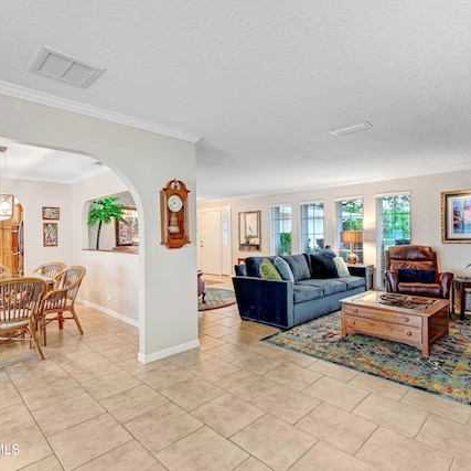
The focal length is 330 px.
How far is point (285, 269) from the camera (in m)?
4.762
